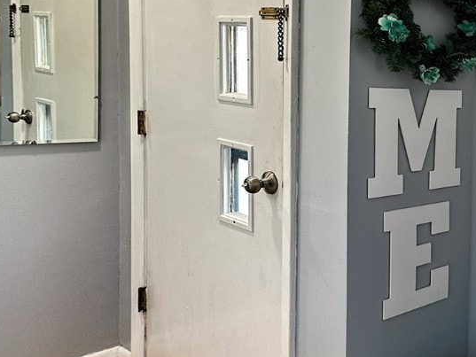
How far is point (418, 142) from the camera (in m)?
1.890
